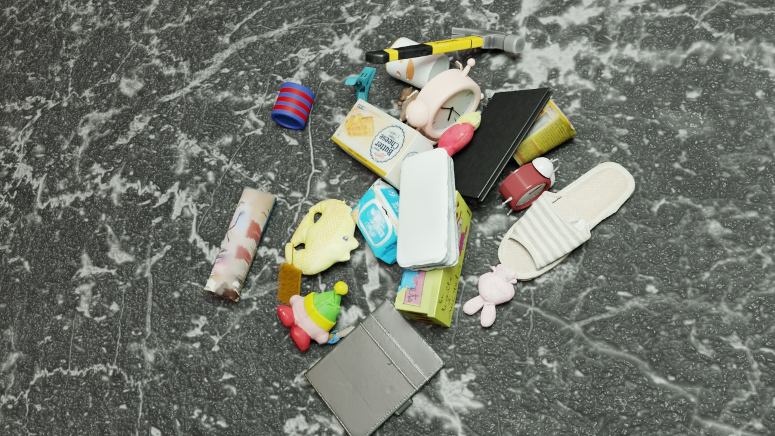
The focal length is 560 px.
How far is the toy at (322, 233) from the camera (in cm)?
108.7
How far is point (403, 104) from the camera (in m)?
1.114
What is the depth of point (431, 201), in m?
0.886
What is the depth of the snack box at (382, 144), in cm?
107.9
